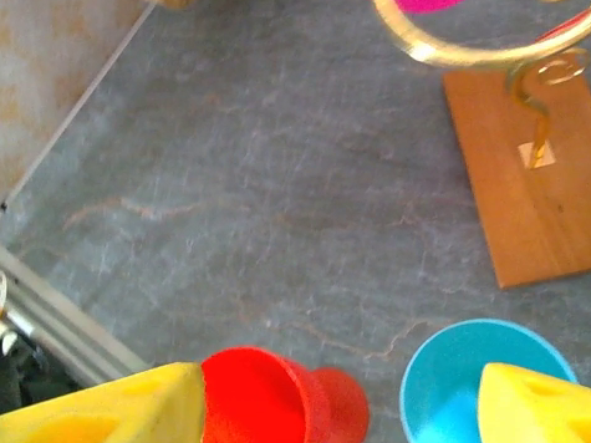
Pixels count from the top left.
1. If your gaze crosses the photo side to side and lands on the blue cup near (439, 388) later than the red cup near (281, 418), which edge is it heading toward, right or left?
Right
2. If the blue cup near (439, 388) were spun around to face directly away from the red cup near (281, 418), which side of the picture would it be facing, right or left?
Right
